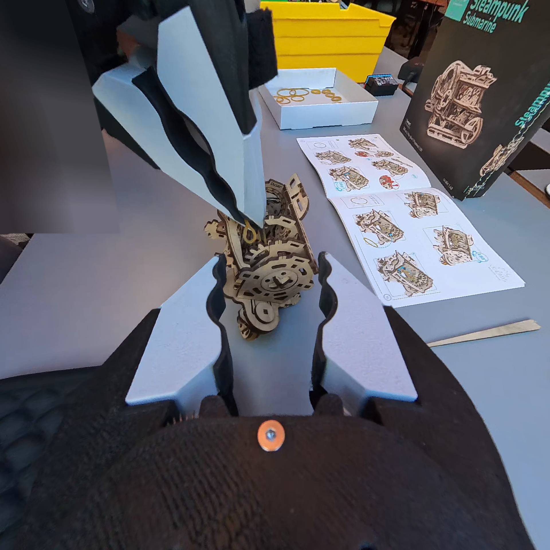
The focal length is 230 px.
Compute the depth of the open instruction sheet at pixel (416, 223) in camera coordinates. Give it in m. The depth is 0.251 m.
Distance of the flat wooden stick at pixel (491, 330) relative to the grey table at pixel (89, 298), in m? They're about 0.326 m apart.
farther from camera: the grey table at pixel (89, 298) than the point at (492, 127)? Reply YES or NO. NO.
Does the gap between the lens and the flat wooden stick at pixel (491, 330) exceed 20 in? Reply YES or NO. NO.
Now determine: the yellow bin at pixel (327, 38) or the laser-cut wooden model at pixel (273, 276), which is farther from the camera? The farther one is the yellow bin.
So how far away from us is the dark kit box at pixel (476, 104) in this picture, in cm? Estimated at 24.9 cm.
